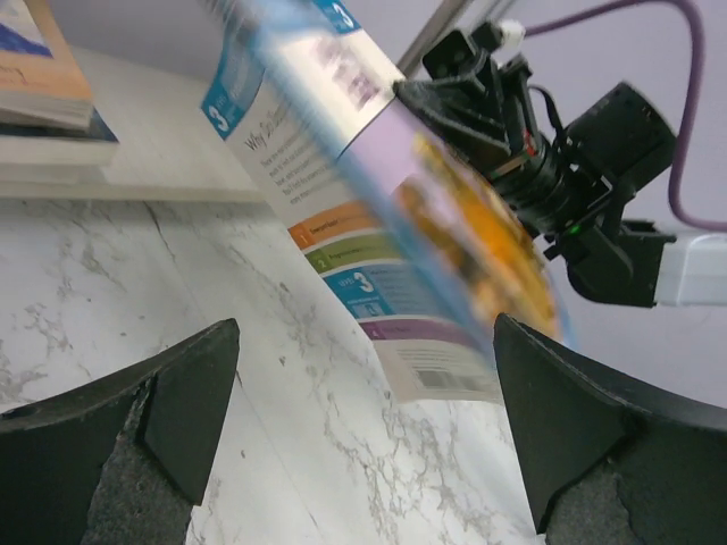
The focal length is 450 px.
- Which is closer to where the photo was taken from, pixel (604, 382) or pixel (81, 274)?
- Pixel (604, 382) sits closer.
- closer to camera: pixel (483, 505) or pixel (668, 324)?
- Going with pixel (483, 505).
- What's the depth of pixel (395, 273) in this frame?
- About 22.6 centimetres from the camera.
